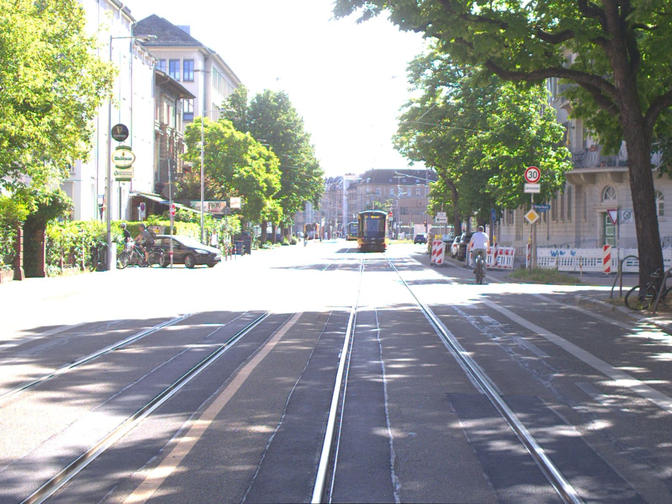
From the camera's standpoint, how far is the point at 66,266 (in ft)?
149

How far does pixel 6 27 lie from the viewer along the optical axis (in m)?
32.2

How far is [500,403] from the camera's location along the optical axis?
13006mm

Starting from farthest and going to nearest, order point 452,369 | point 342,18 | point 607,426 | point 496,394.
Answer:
point 342,18 > point 452,369 > point 496,394 > point 607,426

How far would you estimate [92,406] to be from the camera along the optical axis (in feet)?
40.9

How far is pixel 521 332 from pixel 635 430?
10.9m

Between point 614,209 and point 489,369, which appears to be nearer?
point 489,369

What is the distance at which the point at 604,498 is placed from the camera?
840cm

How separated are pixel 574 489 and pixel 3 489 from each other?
3399mm

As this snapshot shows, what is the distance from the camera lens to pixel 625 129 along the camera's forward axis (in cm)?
3448

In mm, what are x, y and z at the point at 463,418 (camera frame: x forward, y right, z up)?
(11929, 1057, -1368)

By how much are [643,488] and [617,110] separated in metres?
23.0

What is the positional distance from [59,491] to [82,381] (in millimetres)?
5806

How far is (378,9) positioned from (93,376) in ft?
63.7

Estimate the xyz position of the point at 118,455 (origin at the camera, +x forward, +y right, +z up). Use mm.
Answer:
(9883, -1489, -1386)

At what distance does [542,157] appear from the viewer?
5283 centimetres

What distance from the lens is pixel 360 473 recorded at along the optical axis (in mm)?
9249

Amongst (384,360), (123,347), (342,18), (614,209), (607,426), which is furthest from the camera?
(614,209)

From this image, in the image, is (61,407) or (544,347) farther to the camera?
(544,347)

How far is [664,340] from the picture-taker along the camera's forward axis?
21.7 m

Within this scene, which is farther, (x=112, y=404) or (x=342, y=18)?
(x=342, y=18)

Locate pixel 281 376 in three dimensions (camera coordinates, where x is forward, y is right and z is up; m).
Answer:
(15.28, -0.58, -1.31)

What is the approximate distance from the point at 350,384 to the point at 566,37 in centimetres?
2208
